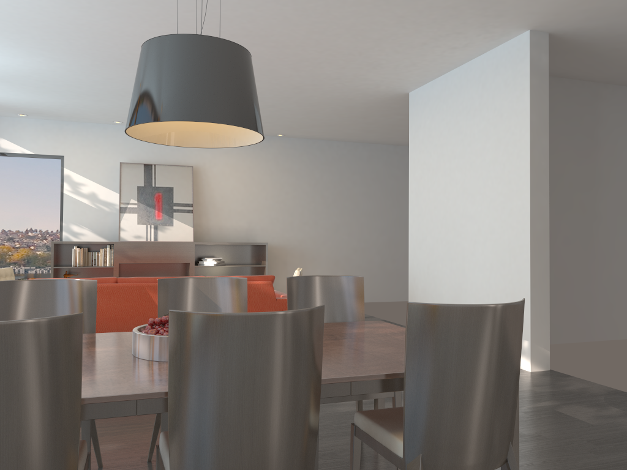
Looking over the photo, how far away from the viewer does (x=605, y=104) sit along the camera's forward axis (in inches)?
263

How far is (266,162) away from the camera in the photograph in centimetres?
1007

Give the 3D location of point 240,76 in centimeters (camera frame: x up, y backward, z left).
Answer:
(60, -213, 29)

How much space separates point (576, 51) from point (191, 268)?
6.27m

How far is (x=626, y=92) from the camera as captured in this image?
22.3ft

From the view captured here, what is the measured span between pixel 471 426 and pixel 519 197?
3.74 metres

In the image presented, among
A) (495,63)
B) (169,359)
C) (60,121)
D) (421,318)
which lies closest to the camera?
(169,359)

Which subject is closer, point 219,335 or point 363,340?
point 219,335

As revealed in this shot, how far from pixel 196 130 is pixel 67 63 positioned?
4384 millimetres

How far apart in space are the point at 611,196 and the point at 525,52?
2.64 metres

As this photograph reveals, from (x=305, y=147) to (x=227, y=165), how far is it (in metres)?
1.55

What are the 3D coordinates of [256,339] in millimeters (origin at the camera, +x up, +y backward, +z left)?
(-301, -1499, 158)

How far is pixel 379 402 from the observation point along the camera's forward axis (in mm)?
3096

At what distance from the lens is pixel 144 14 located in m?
4.75

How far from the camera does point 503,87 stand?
211 inches

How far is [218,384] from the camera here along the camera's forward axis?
4.93 feet

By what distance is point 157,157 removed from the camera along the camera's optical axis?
944cm

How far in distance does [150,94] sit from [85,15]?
336 cm

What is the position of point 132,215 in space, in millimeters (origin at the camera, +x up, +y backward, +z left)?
(241, -9002, 3000)

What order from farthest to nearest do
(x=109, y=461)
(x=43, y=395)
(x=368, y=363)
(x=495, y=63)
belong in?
(x=495, y=63) > (x=109, y=461) > (x=368, y=363) > (x=43, y=395)

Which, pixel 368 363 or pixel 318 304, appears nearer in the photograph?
pixel 368 363

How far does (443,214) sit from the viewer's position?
20.8 feet
